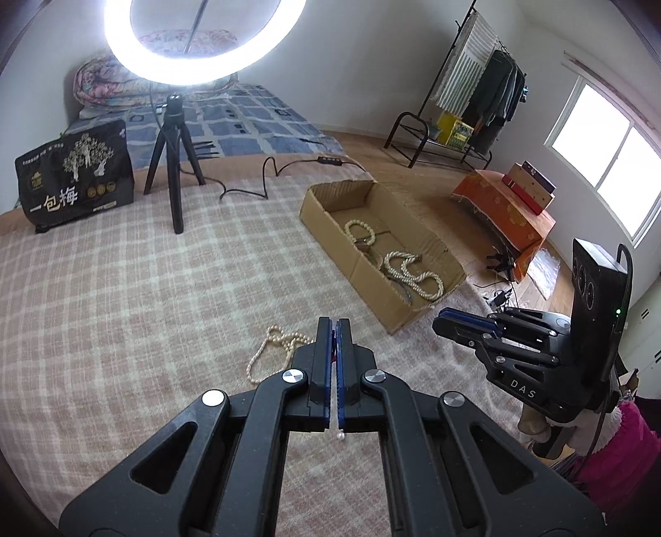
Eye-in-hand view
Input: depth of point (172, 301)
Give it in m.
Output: About 0.261 m.
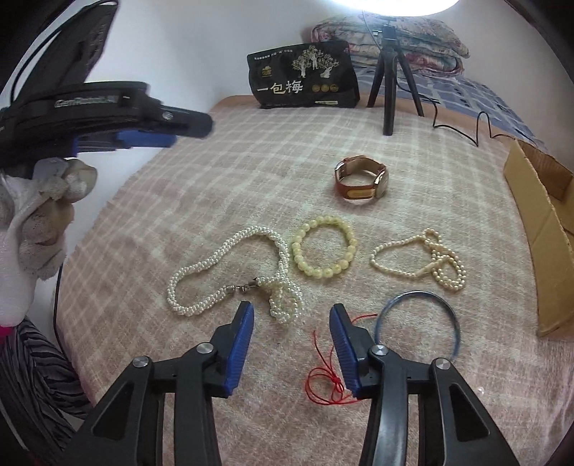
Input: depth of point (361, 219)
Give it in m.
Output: About 0.199 m.
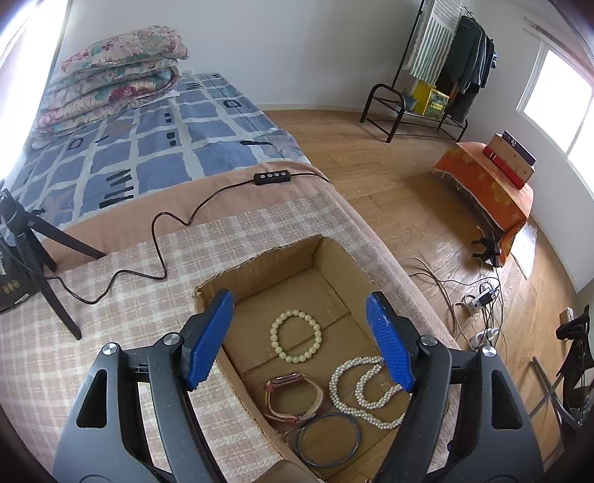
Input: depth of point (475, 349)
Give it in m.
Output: About 0.564 m.
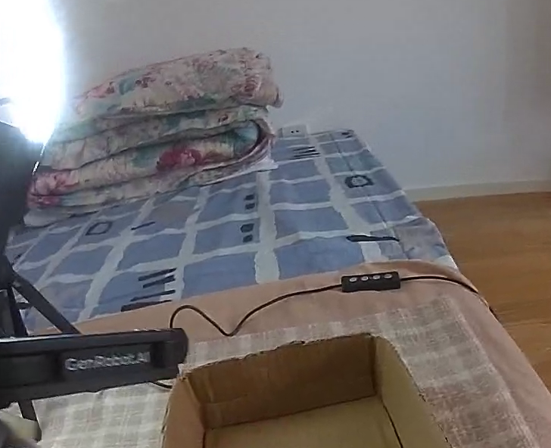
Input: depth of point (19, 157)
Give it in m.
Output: About 0.153 m.
